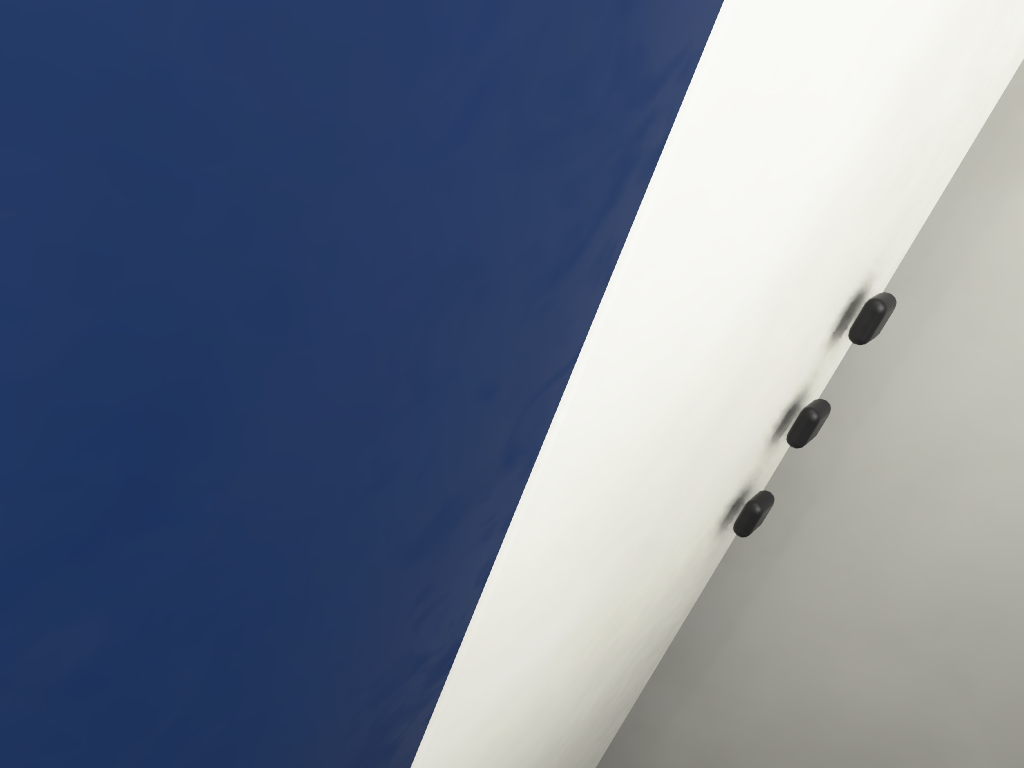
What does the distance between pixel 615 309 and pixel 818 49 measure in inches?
4.35

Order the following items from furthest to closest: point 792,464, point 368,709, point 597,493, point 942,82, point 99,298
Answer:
point 792,464, point 942,82, point 597,493, point 368,709, point 99,298

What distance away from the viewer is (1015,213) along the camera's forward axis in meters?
0.750

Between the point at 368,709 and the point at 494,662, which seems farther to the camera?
the point at 494,662

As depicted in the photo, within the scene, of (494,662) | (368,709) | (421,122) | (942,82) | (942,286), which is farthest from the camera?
(942,286)

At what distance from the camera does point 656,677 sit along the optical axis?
113.8 cm

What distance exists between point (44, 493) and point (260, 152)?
2.66 inches

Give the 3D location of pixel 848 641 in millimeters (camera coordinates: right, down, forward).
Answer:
(373, 286, 952)

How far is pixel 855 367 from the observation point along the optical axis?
2.856ft

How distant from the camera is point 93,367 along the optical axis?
13.7 cm

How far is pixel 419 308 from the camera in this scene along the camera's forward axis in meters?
0.197

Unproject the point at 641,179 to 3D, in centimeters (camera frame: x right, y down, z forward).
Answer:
(3.7, -5.8, 24.5)

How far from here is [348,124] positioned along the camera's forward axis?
149mm

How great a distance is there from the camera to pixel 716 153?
269mm

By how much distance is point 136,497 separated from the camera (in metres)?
0.161

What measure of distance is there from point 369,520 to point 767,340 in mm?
287

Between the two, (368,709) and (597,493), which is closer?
(368,709)

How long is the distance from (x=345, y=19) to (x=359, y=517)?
0.439 ft

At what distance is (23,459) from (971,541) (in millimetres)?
894

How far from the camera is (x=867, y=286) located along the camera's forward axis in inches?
22.94

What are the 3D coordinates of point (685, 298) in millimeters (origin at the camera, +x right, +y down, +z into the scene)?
(65, -32, 322)

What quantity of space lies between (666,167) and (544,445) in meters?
0.105

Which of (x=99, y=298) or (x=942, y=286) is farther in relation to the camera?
(x=942, y=286)
